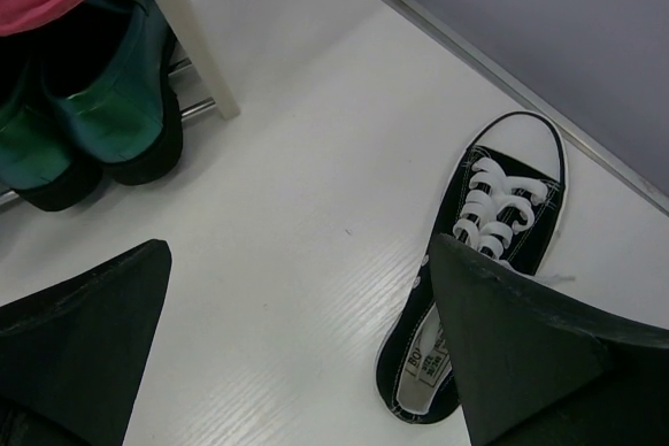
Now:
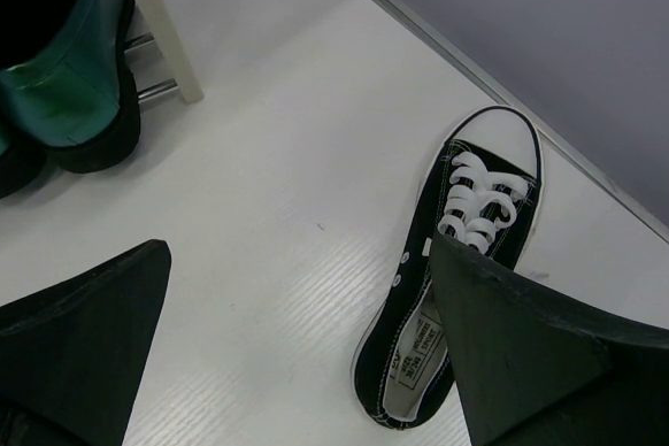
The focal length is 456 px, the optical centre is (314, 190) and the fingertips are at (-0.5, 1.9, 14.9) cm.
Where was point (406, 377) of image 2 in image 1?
[426, 375]
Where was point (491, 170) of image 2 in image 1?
[510, 175]
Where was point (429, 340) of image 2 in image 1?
[449, 340]
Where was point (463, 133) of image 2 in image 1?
[484, 139]
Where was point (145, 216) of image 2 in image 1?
[188, 223]
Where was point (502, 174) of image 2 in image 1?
[521, 178]
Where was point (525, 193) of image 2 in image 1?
[546, 197]
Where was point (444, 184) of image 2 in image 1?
[463, 189]
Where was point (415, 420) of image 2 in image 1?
[427, 413]
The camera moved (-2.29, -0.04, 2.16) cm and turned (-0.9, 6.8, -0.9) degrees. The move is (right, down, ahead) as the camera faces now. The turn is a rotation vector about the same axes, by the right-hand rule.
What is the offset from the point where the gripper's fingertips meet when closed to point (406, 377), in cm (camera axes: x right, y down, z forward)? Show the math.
In image 1: (426, 375)
Lens distortion: small
With the camera's turn undone = (426, 375) rotated by (0.9, -6.8, 0.9) degrees = (367, 364)
Parallax in x = 367 - 406 = -39 px
Pixels from centre = 367 - 314 = 53 px
Depth = (focal length × move right - pixels from centre × move ahead) / parallax = (456 × (-2.29) - 53 × 2.16) / (-39) = (-1044.24 - 114.48) / (-39) = -1158.72 / (-39) = 29.7 cm
Right of the camera = (x - centre x) × depth / focal length = (406 - 314) × 29.7 / 456 = 6.0 cm
Down from the camera = (y - centre y) × depth / focal length = (377 - 190) × 29.7 / 456 = 12.2 cm
Offset = (right, down, depth) - fingertips = (6.0, 12.2, 29.7) - (-0.5, 1.9, 14.9) = (6.5, 10.3, 14.8) cm
Would the fingertips close on that exact spot? no
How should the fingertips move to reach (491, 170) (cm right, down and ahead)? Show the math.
In image 1: (510, 175)
Lens distortion: small
With the camera's turn undone = (510, 175) rotated by (0.9, -6.8, 0.9) degrees = (449, 171)
Parallax in x = 449 - 491 = -42 px
Pixels from centre = 449 - 314 = 135 px
Depth = (focal length × move right - pixels from centre × move ahead) / parallax = (456 × (-2.29) - 135 × 2.16) / (-42) = (-1044.24 - 291.6) / (-42) = -1335.84 / (-42) = 31.8 cm
Right of the camera = (x - centre x) × depth / focal length = (491 - 314) × 31.8 / 456 = 12.3 cm
Down from the camera = (y - centre y) × depth / focal length = (170 - 190) × 31.8 / 456 = -1.4 cm
Offset = (right, down, depth) - fingertips = (12.3, -1.4, 31.8) - (-0.5, 1.9, 14.9) = (12.8, -3.3, 16.9) cm
Would the fingertips close on that exact spot? no
